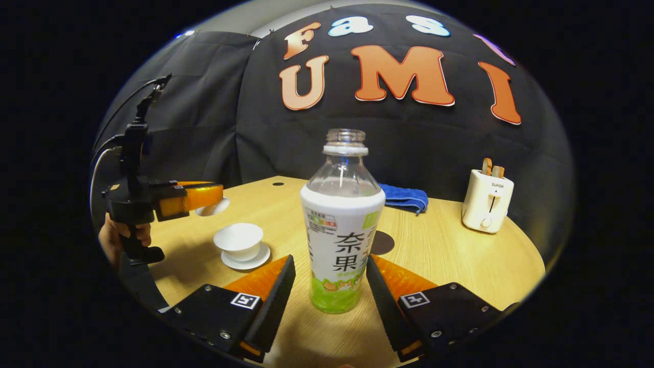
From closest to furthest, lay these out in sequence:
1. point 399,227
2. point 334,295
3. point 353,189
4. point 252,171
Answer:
1. point 353,189
2. point 334,295
3. point 399,227
4. point 252,171

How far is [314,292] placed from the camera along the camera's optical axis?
0.144 m

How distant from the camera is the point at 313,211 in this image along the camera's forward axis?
10.0 centimetres

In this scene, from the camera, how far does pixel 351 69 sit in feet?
1.500

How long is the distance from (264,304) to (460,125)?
0.604m

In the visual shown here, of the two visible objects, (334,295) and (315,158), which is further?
(315,158)

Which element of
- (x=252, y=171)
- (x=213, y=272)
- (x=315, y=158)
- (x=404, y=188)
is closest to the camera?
(x=213, y=272)

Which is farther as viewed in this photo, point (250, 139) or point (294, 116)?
point (250, 139)

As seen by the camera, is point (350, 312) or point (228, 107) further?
point (228, 107)

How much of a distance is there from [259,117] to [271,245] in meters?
0.792

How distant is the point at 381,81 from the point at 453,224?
21.61 inches

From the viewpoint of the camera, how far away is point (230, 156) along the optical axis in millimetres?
857

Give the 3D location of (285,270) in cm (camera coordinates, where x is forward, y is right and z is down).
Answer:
(11.5, -3.4, 7.5)

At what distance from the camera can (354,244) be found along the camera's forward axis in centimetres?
10.5

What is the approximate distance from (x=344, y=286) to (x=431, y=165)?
0.503 m

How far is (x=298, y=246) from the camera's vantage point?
297 mm

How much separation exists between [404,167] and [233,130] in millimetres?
992

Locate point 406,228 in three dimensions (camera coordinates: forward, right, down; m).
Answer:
(0.340, 0.182, 0.106)

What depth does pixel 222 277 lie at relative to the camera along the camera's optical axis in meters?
0.197

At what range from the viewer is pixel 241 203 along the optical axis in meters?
0.496

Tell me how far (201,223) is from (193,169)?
0.644 m

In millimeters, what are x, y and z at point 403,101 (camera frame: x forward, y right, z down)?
(421, 244, -320)

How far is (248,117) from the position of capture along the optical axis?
81.6 centimetres
